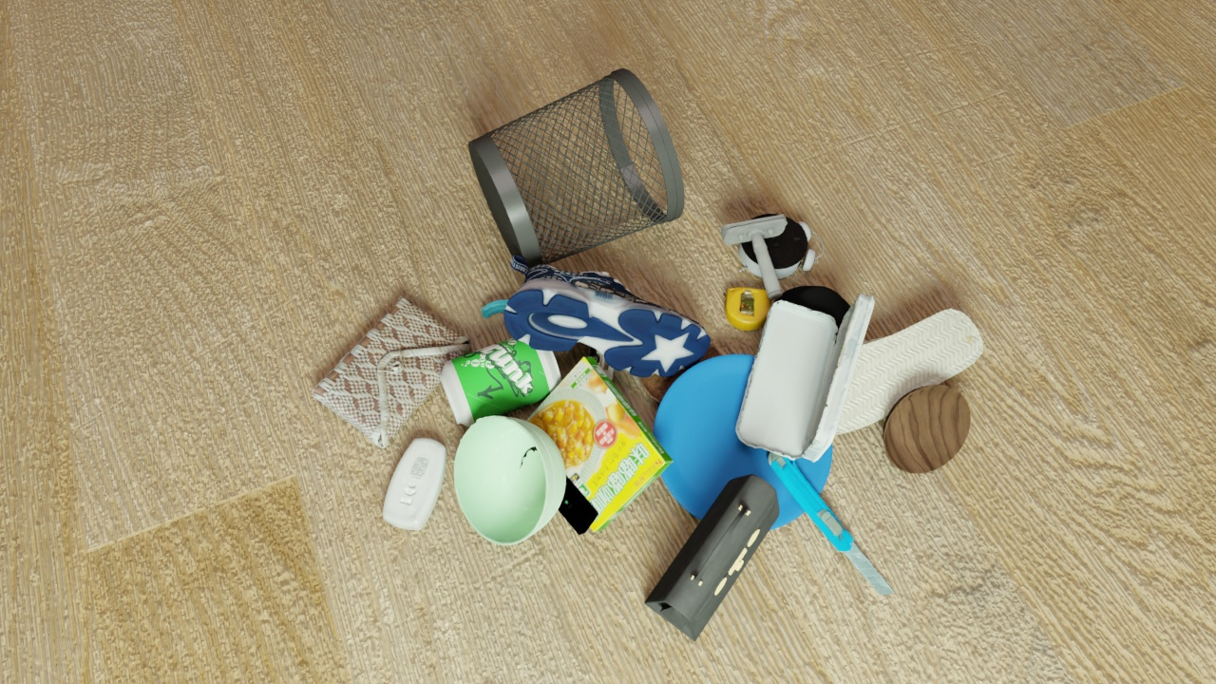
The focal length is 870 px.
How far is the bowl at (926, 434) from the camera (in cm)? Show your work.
Opposite edges: (926, 386), (926, 473)
True span parallel to the image plane ≈ 10.8 cm
Apparent span = 473 − 386 = 87 px
Distance = focal length × true span / apparent span = 870 × 10.8 / 87 = 108.0 cm
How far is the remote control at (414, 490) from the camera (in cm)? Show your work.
Opposite edges: (432, 438), (400, 528)
True span parallel to the image plane ≈ 11.7 cm
Apparent span = √((432 − 400)² + (528 − 438)²) = 96 px
Distance = focal length × true span / apparent span = 870 × 11.7 / 96 = 106.0 cm
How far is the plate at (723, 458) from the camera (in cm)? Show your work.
Opposite edges: (664, 450), (832, 450)
True span parallel to the image plane ≈ 20.9 cm
Apparent span = 832 − 664 = 168 px
Distance = focal length × true span / apparent span = 870 × 20.9 / 168 = 108.2 cm
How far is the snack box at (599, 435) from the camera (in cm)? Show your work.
Opposite edges: (545, 398), (630, 503)
True span parallel to the image plane ≈ 16.4 cm
Apparent span = √((630 − 545)² + (503 − 398)²) = 135 px
Distance = focal length × true span / apparent span = 870 × 16.4 / 135 = 105.7 cm
